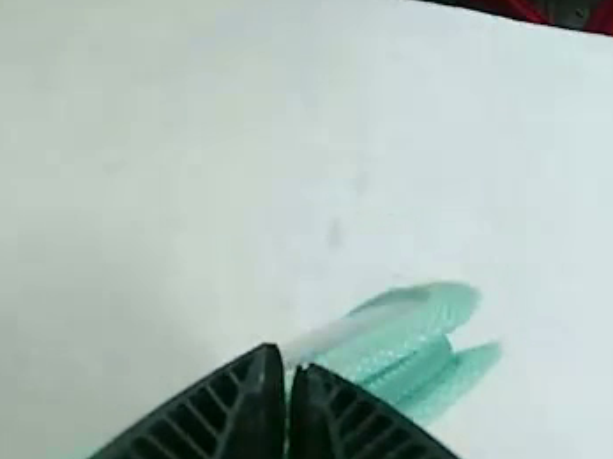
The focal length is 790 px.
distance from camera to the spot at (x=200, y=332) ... 29.6 cm
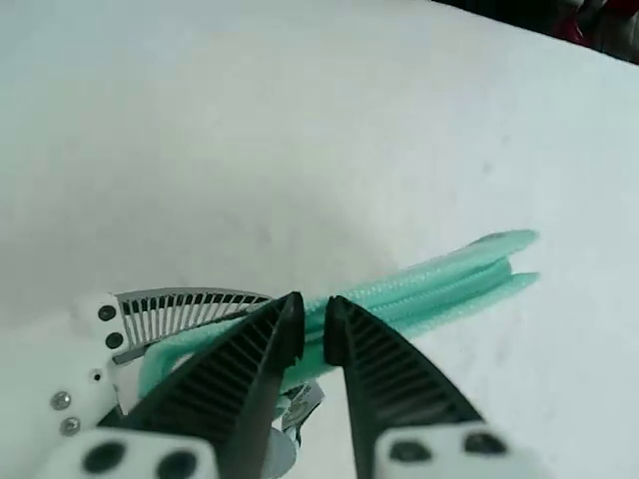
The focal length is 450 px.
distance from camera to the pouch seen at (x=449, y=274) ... 17.7 cm
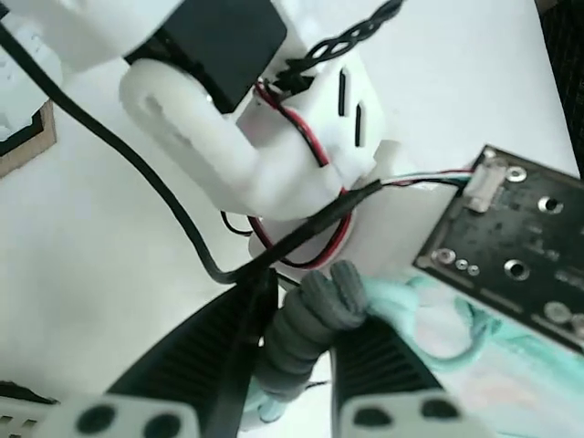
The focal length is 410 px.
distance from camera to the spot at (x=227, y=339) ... 10.1 cm
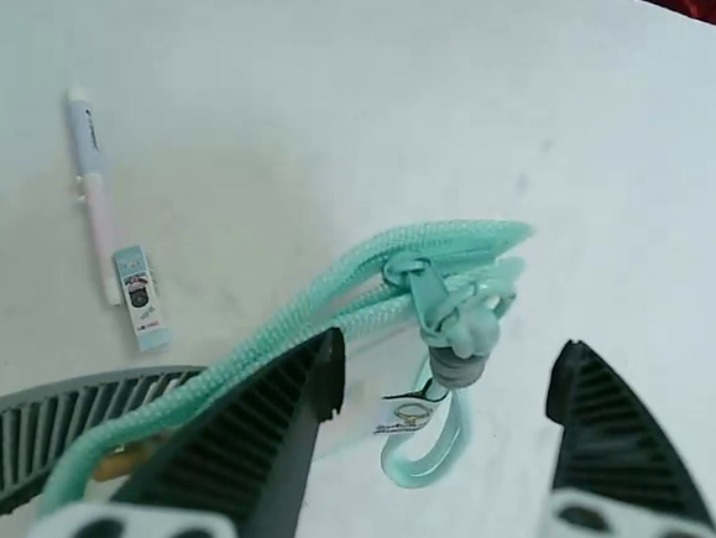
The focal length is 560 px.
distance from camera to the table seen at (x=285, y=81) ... 34.2 cm
